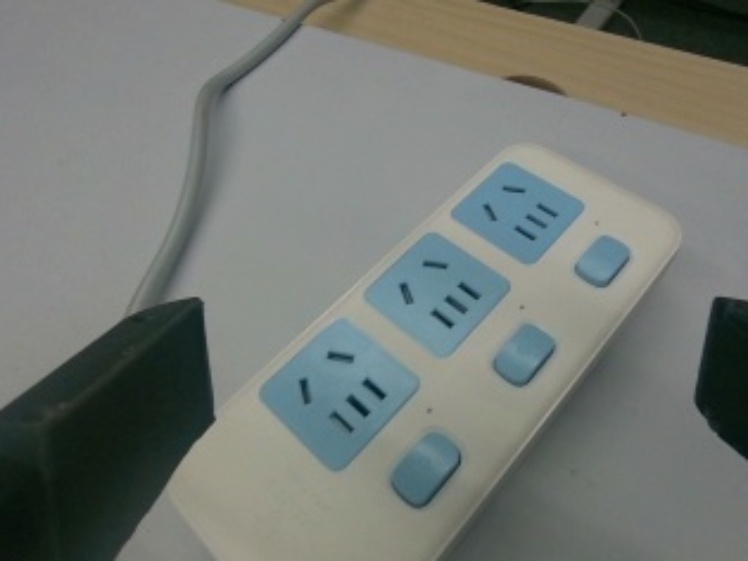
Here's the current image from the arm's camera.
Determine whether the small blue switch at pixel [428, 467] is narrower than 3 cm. yes
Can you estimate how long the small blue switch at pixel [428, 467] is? ~1.9 cm
